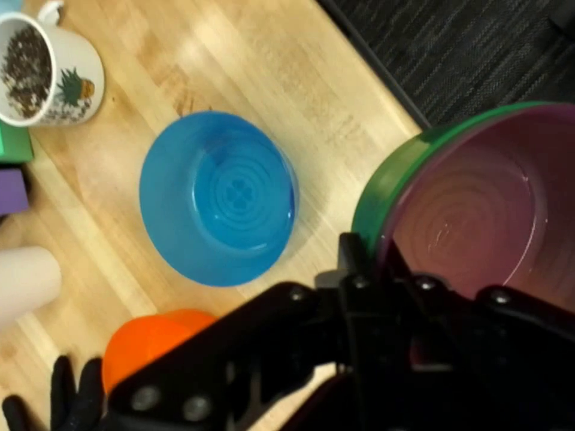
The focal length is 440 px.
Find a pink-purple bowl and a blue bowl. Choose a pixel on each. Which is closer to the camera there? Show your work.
Pink-purple bowl: at (505, 204), depth ~ 20.2 cm
Blue bowl: at (217, 197), depth ~ 34.8 cm
Depths: 20.2 < 34.8
Closer to the camera: pink-purple bowl
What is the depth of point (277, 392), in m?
0.114
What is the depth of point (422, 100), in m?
1.193
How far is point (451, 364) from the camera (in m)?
0.095
